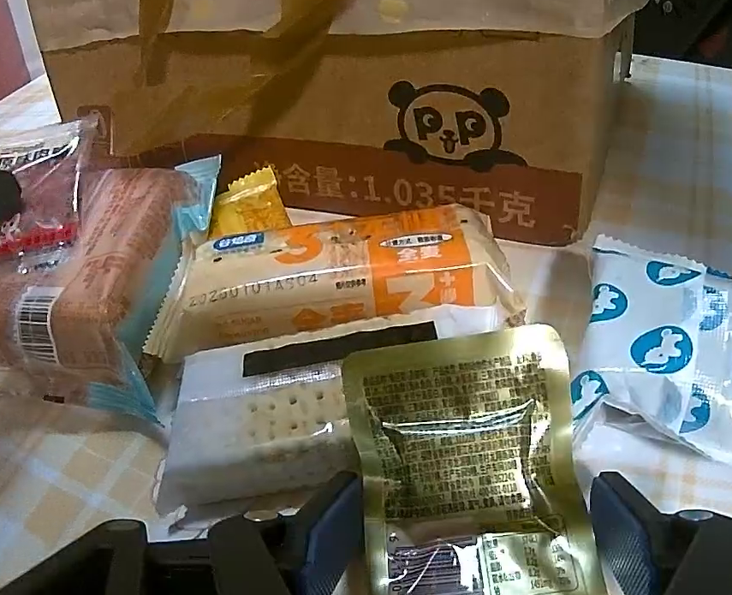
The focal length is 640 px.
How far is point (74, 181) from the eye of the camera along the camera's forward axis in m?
0.226

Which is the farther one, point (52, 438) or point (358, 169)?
point (358, 169)

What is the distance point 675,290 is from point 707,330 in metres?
0.018

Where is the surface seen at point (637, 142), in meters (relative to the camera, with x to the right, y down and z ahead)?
(0.136, -0.082, 0.300)

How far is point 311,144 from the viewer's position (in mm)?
261

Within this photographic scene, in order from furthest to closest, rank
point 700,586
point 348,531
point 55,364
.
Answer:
1. point 55,364
2. point 348,531
3. point 700,586

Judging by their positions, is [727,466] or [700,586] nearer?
[700,586]

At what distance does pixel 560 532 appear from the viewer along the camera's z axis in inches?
4.58

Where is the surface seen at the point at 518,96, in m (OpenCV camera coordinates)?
(0.051, -0.070, 0.208)

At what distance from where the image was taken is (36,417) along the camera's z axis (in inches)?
8.44

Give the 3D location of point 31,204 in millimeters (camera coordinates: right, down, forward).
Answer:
(-131, -37, 222)

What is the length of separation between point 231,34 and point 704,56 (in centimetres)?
124.5

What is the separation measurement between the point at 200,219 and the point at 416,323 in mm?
96

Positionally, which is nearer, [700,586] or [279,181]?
[700,586]

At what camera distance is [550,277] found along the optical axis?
0.227 metres

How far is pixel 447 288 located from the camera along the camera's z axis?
19.7 cm

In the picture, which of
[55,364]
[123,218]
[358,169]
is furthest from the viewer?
[358,169]

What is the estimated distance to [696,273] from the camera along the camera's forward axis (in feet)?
0.536

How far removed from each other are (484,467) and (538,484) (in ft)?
0.039

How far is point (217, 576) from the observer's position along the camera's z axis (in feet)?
0.252

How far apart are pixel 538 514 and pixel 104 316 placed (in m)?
0.139

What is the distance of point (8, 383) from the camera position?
205 millimetres

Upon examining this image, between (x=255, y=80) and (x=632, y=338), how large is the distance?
0.176 meters
